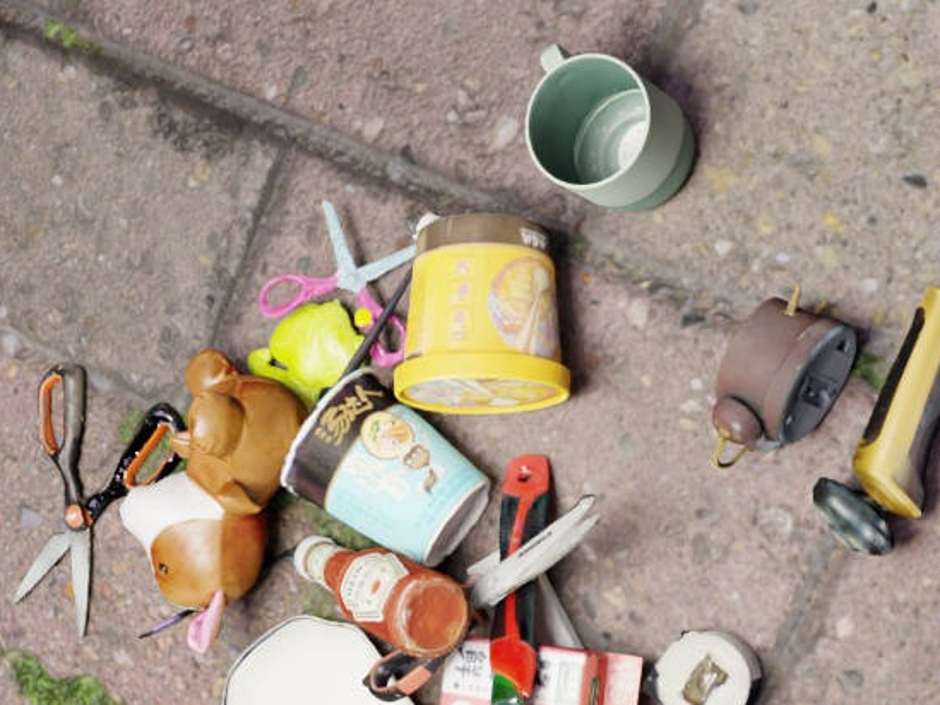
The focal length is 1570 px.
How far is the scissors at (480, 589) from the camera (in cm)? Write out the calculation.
Edge pixels: (374, 693), (594, 495)
Real size parallel to the image plane ≈ 19.9 cm
Apparent size = √((594 − 374)² + (693 − 495)²) = 296 px
Depth = focal length × real size / apparent size = 1570 × 19.9 / 296 = 105.6 cm
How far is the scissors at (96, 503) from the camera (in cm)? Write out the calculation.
Edge pixels: (180, 413), (77, 629)
Real size parallel to the image plane ≈ 19.6 cm
Apparent size = √((180 − 77)² + (629 − 413)²) = 239 px
Depth = focal length × real size / apparent size = 1570 × 19.6 / 239 = 128.8 cm
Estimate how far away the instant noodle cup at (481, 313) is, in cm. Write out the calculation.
Edge pixels: (481, 213), (481, 414)
Real size parallel to the image plane ≈ 13.7 cm
Apparent size = 414 − 213 = 201 px
Depth = focal length × real size / apparent size = 1570 × 13.7 / 201 = 107.0 cm
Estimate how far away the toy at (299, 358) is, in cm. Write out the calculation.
Edge pixels: (342, 302), (277, 381)
Real size parallel to the image plane ≈ 7.7 cm
Apparent size = √((342 − 277)² + (381 − 302)²) = 102 px
Depth = focal length × real size / apparent size = 1570 × 7.7 / 102 = 118.5 cm
